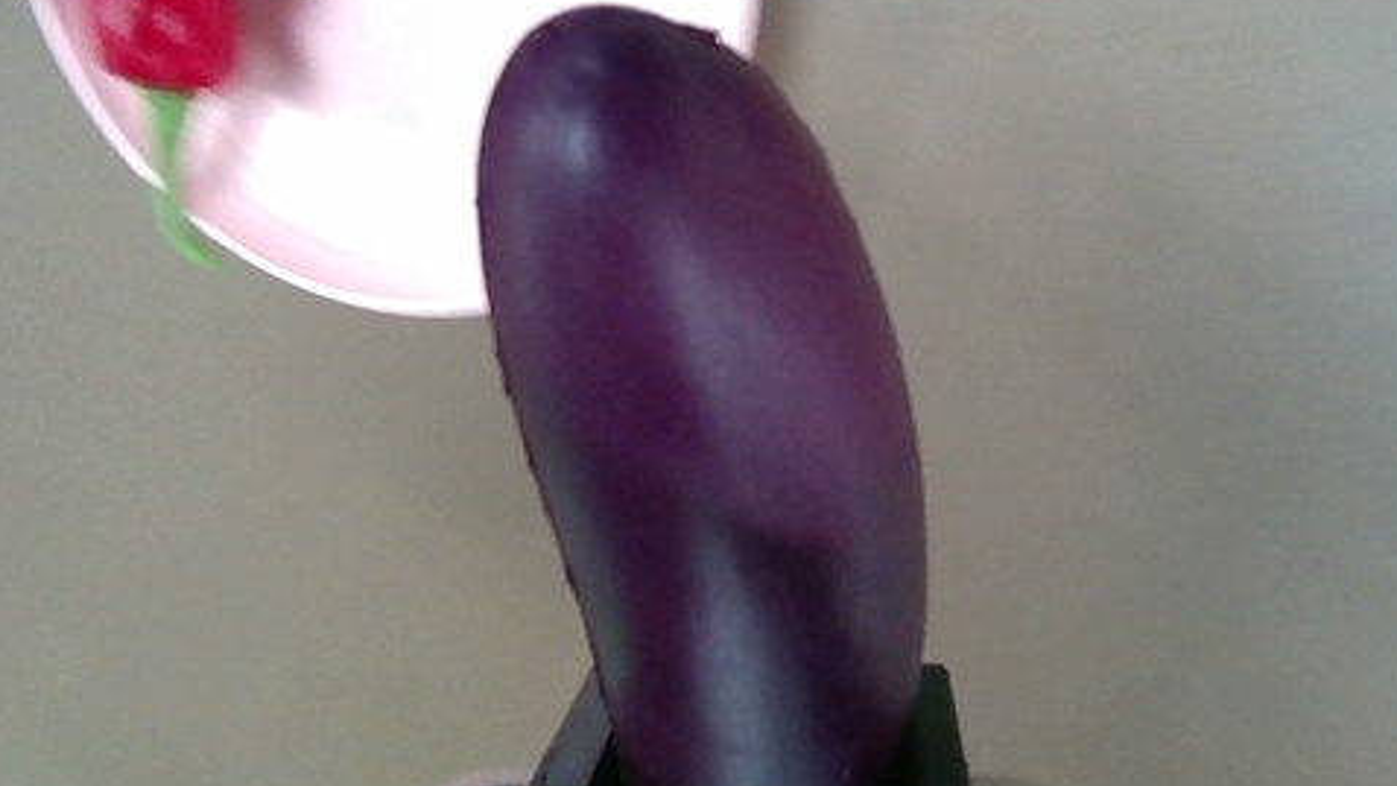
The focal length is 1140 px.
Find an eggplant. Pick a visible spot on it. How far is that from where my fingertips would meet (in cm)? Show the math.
Where the fingertips would meet: pixel (768, 770), depth ≈ 16.4 cm
Eggplant: pixel (691, 317), depth ≈ 10.5 cm
Forward = object depth - fingertip depth = 10.5 - 16.4 = -5.9 cm
Right of the fingertips ≈ -0.3 cm
Down from the fingertips ≈ -6.5 cm
Distance = √(forward² + right² + down²) = √((-5.9)² + (-0.3)² + (-6.5)²) = 8.8 cm
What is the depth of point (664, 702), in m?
0.12
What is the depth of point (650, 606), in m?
0.12
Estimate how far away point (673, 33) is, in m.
0.11
